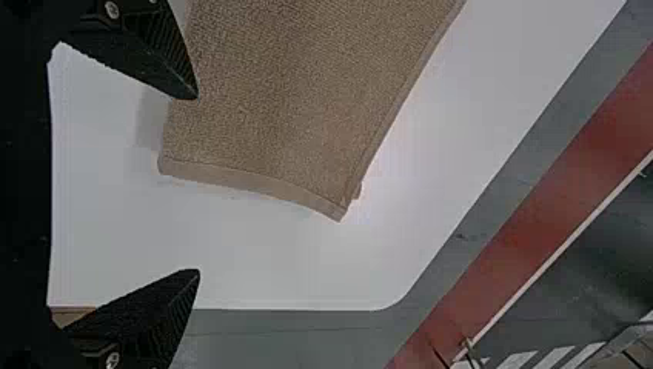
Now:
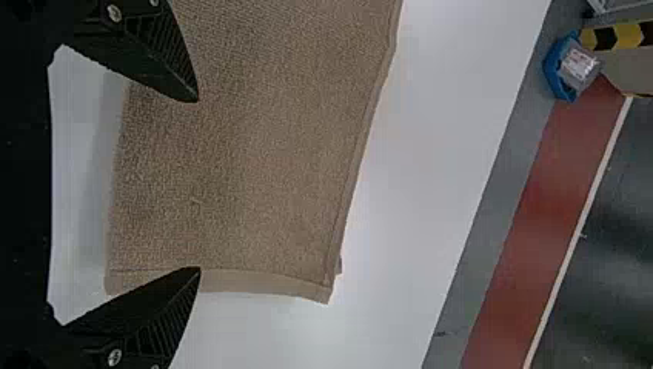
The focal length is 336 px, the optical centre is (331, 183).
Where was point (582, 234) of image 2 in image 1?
[642, 173]
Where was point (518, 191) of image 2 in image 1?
[586, 113]
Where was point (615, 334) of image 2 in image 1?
[629, 274]
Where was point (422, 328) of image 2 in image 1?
[464, 197]
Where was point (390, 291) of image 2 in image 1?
[444, 151]
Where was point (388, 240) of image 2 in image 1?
[458, 96]
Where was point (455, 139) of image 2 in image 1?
out of view
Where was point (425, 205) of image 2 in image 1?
[507, 66]
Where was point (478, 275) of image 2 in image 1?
[512, 191]
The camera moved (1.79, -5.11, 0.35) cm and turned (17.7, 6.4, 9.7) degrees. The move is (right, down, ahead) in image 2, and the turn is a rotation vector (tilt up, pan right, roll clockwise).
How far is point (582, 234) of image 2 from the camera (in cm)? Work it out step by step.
Same point in image 1: (642, 173)
Lens distortion: small
Without the rotation = (642, 173) rotated by (-17.7, -6.4, -9.7) degrees = (585, 228)
Parallax in y = 228 - 234 = -6 px, too small to triangulate
Estimated depth ≈ 245.1 cm
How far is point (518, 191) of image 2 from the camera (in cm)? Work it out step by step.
Same point in image 1: (586, 113)
Lens distortion: small
Without the rotation = (586, 113) rotated by (-17.7, -6.4, -9.7) degrees = (519, 184)
Parallax in y = 184 - 191 = -7 px, too small to triangulate
Estimated depth ≈ 186.3 cm
